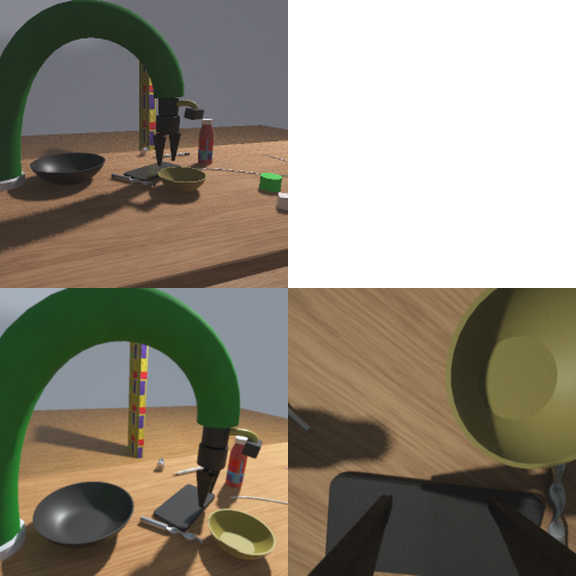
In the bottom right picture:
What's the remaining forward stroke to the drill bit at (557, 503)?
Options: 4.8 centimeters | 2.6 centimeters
2.6 centimeters
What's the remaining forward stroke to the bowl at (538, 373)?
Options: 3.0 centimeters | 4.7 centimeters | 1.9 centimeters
3.0 centimeters
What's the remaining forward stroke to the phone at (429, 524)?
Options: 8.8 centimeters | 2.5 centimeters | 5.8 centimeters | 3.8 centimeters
2.5 centimeters
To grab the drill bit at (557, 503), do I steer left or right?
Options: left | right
right
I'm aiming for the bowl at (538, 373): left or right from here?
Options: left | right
right
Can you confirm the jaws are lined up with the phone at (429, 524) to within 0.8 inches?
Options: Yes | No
No
